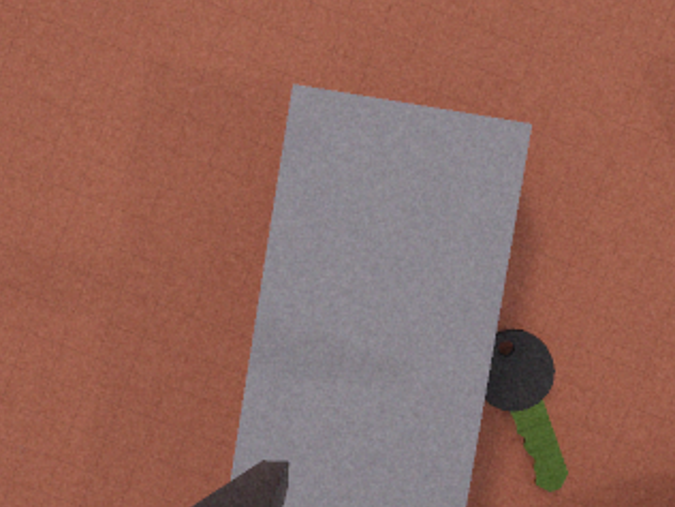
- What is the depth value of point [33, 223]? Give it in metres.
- 0.241 metres
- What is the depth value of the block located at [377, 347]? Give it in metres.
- 0.203 metres
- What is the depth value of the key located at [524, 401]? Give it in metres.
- 0.236 metres
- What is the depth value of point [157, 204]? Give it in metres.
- 0.239 metres
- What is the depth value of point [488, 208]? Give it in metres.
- 0.199 metres
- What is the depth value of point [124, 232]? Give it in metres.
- 0.240 metres
